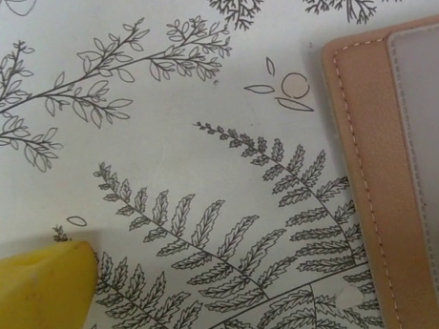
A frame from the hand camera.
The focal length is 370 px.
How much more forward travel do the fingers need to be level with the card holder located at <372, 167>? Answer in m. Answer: Around 0.012m
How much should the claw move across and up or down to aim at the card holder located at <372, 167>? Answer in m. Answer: 0.024m to the right, 0.019m up
